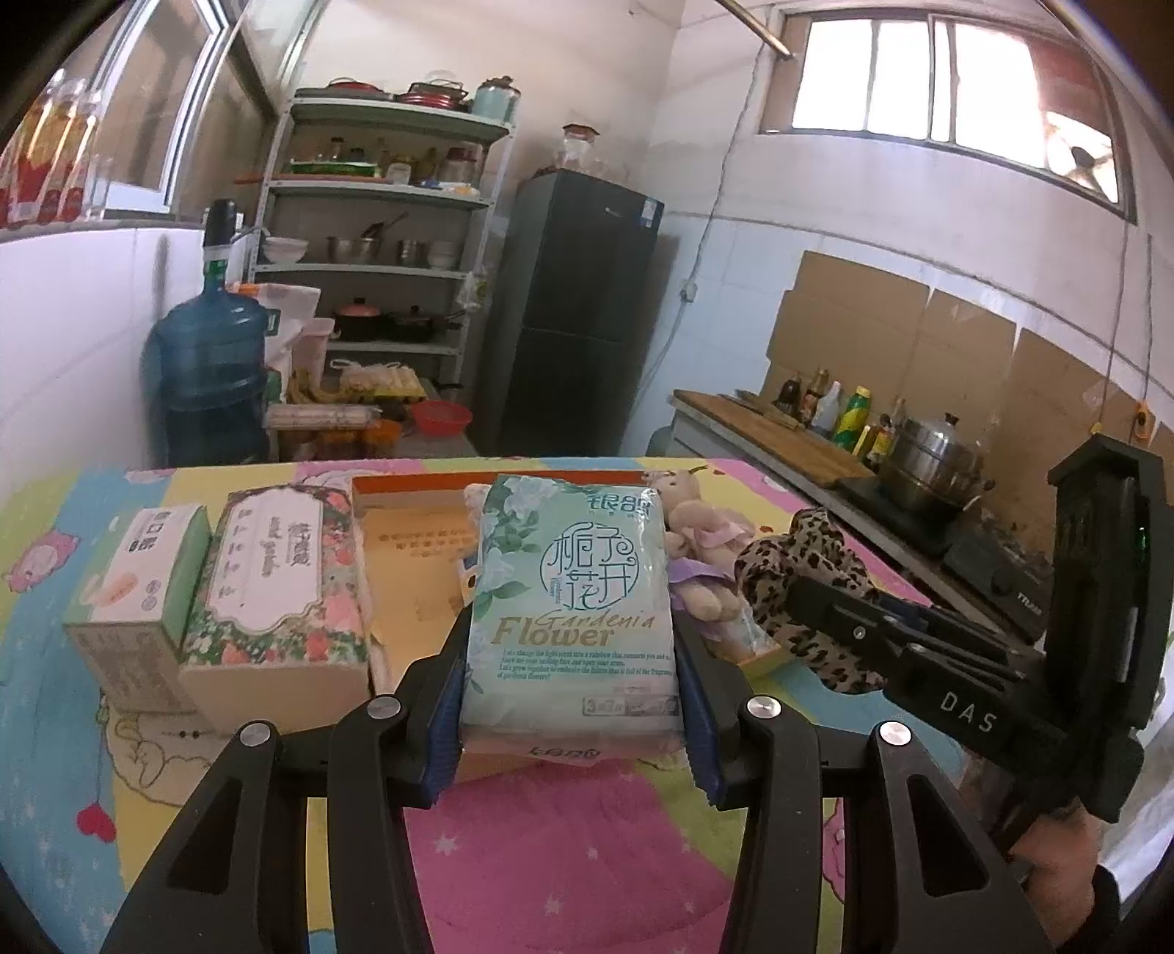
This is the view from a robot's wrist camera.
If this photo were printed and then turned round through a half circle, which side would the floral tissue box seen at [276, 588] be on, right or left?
right
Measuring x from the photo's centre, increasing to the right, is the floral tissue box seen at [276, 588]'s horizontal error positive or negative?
negative
